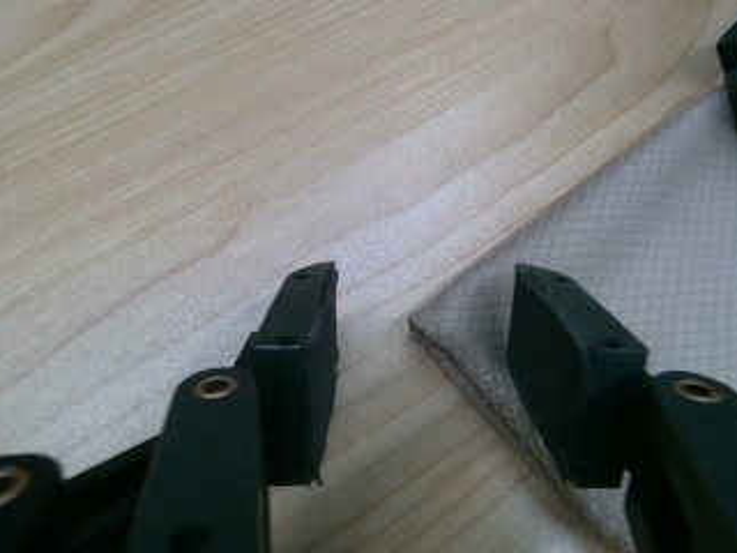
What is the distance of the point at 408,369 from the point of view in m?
0.11

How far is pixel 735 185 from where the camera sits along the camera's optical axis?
5.26 inches

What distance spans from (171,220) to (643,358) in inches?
4.12

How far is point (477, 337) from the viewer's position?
9.6 centimetres

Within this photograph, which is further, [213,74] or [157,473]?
[213,74]

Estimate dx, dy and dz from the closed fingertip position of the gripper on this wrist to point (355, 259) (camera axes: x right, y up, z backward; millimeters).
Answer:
(-14, 12, -7)

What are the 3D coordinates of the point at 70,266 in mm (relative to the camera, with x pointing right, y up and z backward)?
(-69, 2, -116)

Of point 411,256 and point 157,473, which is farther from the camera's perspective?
point 411,256

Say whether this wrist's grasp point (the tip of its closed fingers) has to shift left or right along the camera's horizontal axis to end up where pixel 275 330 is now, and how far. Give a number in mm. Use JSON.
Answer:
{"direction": "left", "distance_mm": 25}

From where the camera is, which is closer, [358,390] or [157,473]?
[157,473]

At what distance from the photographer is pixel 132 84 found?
0.457 feet

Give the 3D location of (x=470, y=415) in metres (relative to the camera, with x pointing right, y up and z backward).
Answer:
(0.022, -0.030, -0.107)

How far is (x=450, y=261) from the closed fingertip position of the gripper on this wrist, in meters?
0.02

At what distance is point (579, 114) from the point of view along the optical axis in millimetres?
144

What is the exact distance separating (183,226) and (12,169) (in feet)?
0.15

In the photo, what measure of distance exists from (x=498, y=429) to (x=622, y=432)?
0.128 ft

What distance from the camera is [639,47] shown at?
157 millimetres

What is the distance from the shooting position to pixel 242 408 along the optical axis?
0.209 feet

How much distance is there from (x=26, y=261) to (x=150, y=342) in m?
0.04

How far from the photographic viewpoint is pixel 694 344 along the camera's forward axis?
9.9 centimetres

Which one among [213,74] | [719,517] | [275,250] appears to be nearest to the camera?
[719,517]

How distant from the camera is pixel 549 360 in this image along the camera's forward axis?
0.08 metres

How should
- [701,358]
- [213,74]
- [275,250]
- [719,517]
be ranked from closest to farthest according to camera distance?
1. [719,517]
2. [701,358]
3. [275,250]
4. [213,74]

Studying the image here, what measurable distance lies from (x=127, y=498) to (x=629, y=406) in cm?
6.7

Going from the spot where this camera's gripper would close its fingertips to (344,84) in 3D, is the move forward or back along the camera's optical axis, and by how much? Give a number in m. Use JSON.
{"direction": "forward", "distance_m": 0.030}

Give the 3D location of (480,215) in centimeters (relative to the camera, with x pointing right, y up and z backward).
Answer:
(2.9, 1.6, -12.8)
